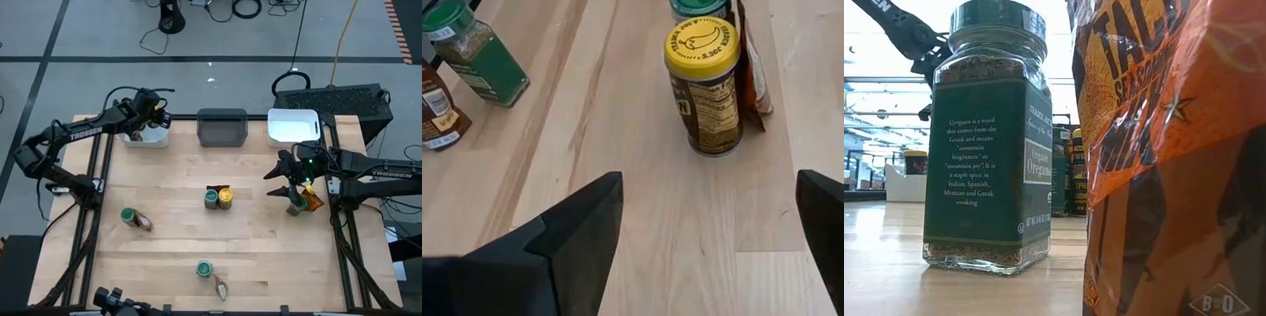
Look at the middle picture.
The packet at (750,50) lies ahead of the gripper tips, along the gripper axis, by 13.4 cm.
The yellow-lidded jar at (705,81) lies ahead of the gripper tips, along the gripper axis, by 11.7 cm.
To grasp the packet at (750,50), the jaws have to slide right.
